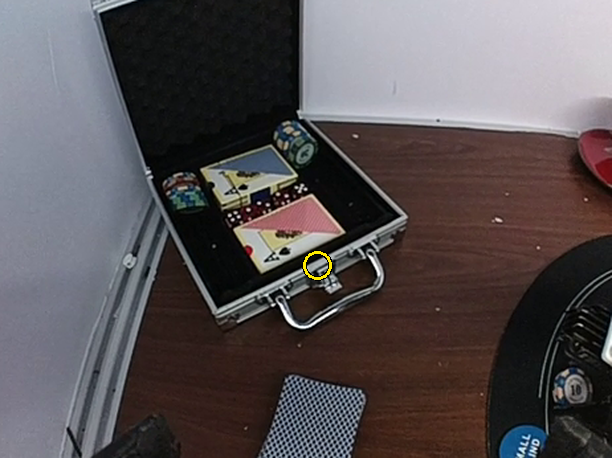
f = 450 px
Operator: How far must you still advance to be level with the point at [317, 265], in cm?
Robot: 28
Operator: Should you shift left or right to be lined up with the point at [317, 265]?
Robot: left
